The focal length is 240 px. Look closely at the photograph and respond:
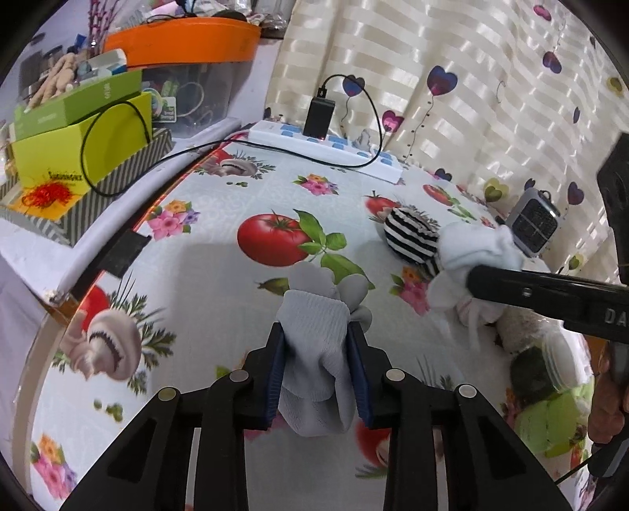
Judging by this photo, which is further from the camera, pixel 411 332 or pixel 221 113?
pixel 221 113

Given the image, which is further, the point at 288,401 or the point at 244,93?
the point at 244,93

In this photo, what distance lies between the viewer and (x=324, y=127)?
339 mm

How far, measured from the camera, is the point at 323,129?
0.341 meters

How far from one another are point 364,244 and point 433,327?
0.352 ft

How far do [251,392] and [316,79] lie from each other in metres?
0.507

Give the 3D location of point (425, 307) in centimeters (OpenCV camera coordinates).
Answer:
(10.4, 3.7, 20.7)

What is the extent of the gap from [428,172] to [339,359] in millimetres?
528

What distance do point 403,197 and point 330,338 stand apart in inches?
12.26

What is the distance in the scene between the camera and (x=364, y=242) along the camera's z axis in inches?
9.63

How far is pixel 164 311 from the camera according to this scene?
14.4 centimetres

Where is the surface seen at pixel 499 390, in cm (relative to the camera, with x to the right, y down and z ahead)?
(18.0, 12.0, 16.0)

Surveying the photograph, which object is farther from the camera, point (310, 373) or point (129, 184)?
point (129, 184)

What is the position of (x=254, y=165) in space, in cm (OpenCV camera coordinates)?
(-8.1, -13.6, 29.9)

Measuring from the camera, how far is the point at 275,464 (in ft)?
0.334

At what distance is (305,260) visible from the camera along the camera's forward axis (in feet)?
0.681

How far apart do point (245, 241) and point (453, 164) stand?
1.623 feet

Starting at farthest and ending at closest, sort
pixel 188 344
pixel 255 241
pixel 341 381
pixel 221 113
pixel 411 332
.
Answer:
pixel 221 113 > pixel 255 241 > pixel 411 332 > pixel 188 344 > pixel 341 381

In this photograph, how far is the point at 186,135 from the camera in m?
0.330

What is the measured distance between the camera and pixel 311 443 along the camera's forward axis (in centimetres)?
11.5

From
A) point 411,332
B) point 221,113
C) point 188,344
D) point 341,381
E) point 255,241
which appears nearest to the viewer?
point 341,381

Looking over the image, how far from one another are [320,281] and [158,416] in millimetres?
95

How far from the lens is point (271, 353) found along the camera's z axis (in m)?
0.091
